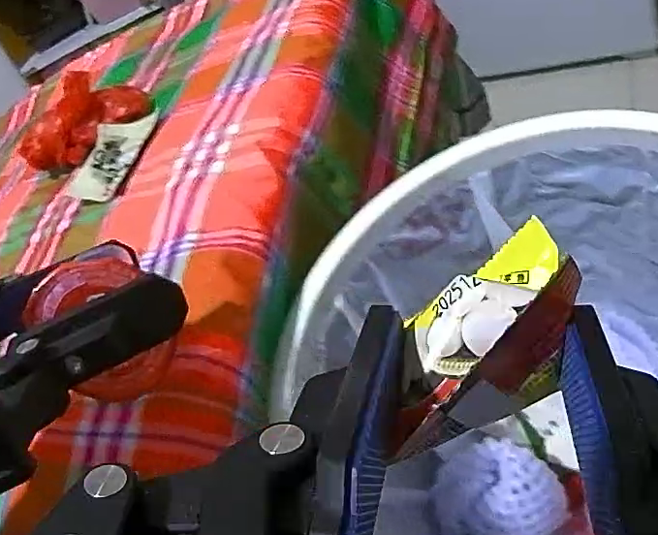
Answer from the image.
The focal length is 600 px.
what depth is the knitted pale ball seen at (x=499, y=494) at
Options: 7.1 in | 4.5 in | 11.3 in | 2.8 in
11.3 in
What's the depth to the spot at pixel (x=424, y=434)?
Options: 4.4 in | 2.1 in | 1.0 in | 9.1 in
4.4 in
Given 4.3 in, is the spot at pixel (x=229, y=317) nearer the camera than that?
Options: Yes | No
No
